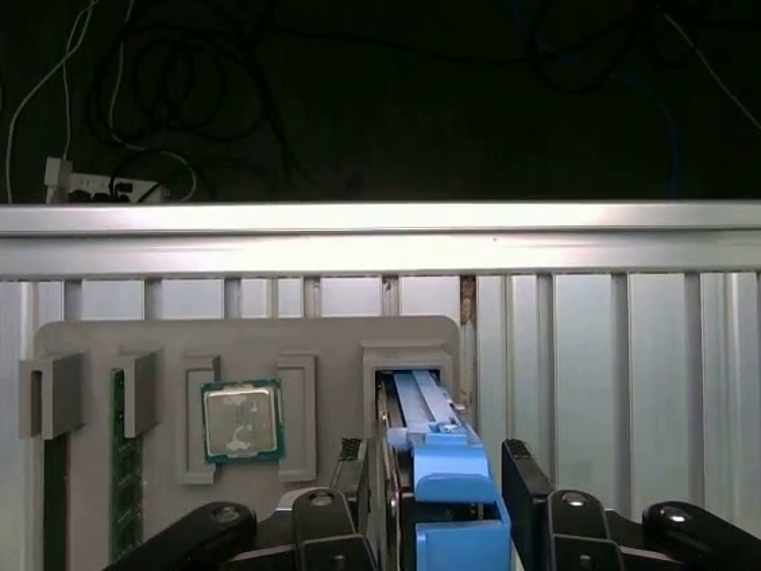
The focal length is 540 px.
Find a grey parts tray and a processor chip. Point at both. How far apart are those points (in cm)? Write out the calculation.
Grey parts tray: pixel (328, 343), depth: about 26.1 cm
Processor chip: pixel (242, 421), depth: about 24.6 cm
Offset across the image: about 5.1 cm
Depth offset = 26.1 - 24.6 = 1.5 cm
Distance = sqrt(offset across the image^2 + depth offset^2) = sqrt(5.1^2 + 1.5^2) = 5.3 cm
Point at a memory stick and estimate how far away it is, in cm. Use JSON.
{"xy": [128, 465], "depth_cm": 24.1}
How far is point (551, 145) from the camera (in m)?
1.13
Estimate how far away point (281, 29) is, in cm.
110.8
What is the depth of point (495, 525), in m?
0.11
